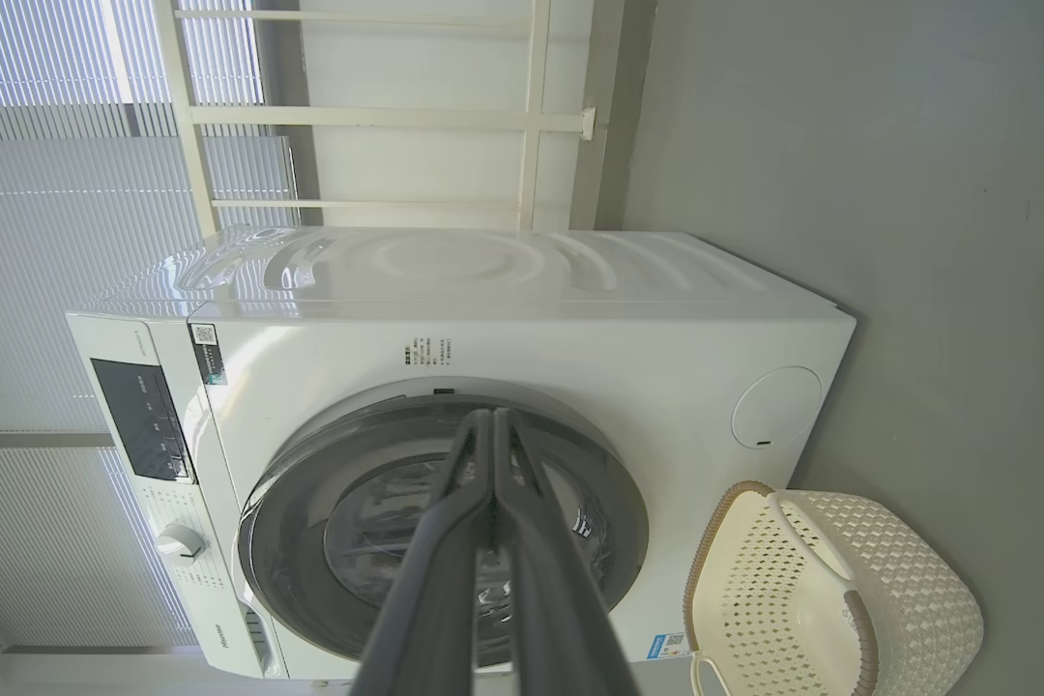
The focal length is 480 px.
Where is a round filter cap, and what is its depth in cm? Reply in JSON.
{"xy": [776, 407], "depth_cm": 49.7}
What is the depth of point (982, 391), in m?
0.360
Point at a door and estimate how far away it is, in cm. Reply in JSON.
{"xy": [286, 504], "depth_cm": 46.4}
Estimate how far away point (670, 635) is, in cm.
70.8
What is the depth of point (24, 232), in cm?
108.7
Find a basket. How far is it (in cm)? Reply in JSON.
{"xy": [876, 581], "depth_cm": 34.6}
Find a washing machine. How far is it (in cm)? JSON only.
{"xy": [632, 319], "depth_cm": 43.0}
